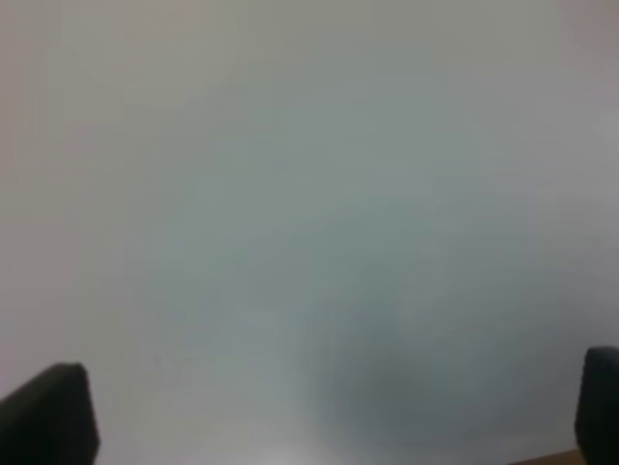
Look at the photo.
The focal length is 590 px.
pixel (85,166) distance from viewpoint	12.2 inches.
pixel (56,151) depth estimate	12.3 inches.
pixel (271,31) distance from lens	12.7 inches.
